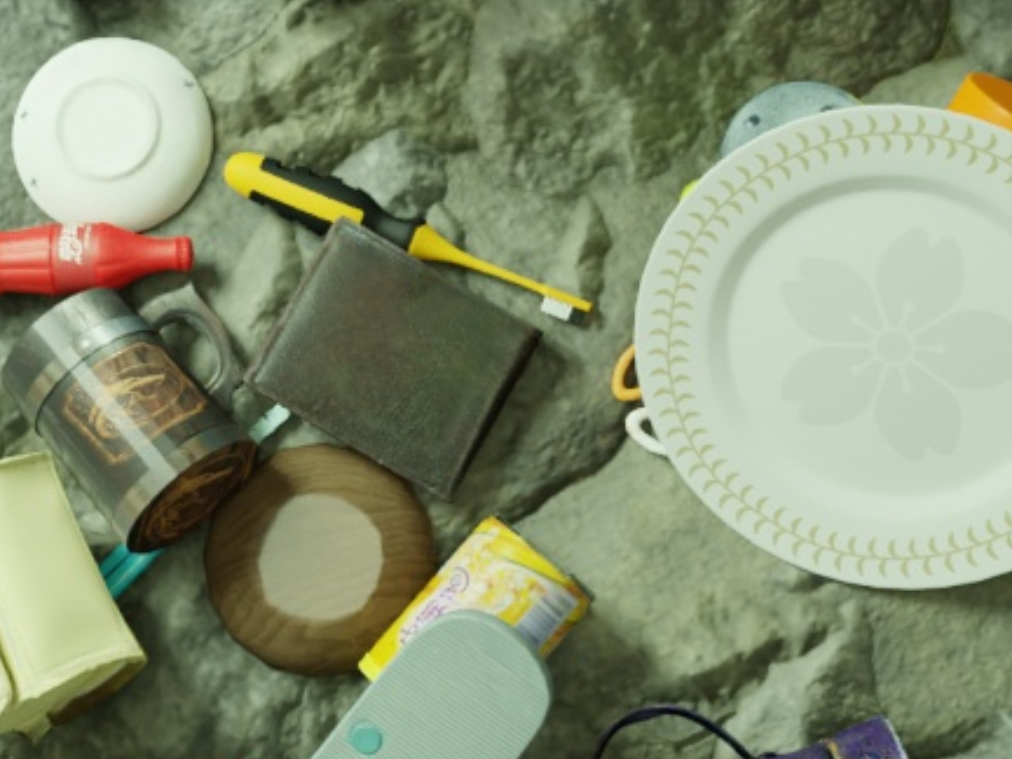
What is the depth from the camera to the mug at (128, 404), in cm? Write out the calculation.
Opposite edges: (37, 319), (208, 517)
Actual size parallel to the image plane ≈ 12.8 cm
Size in pixels = √((208 - 37)² + (517 - 319)²) = 262 px
Focal length ≈ 2150 px
Distance from the camera = focal length · actual size / size in pixels = 2150 · 12.8 / 262 = 105.0 cm
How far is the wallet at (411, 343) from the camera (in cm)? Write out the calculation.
Opposite edges: (291, 298), (494, 418)
Actual size parallel to the image plane ≈ 11.6 cm
Size in pixels = √((494 - 291)² + (418 - 298)²) = 236 px
Distance from the camera = focal length · actual size / size in pixels = 2150 · 11.6 / 236 = 105.7 cm
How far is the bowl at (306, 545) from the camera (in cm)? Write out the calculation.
Opposite edges: (385, 469), (239, 645)
Actual size parallel to the image plane ≈ 11.3 cm
Size in pixels = √((385 - 239)² + (645 - 469)²) = 229 px
Distance from the camera = focal length · actual size / size in pixels = 2150 · 11.3 / 229 = 106.1 cm
